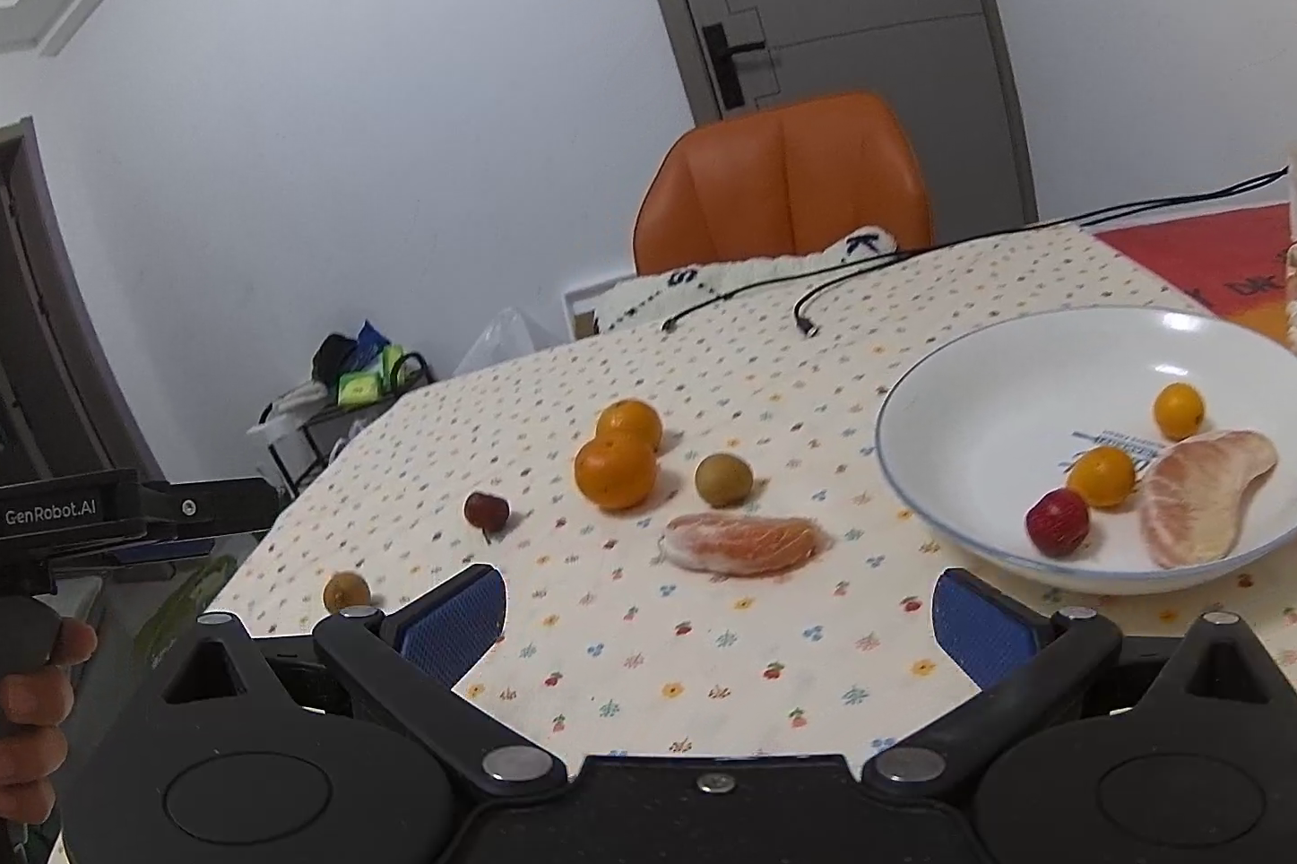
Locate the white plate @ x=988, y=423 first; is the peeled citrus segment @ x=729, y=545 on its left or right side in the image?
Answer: Left
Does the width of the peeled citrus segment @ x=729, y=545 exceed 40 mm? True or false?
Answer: False
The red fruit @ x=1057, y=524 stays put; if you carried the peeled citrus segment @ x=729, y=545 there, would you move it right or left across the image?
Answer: Right
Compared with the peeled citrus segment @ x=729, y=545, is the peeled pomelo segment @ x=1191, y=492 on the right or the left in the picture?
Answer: Right
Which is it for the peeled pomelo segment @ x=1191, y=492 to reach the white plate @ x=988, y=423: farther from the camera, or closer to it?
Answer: Farther
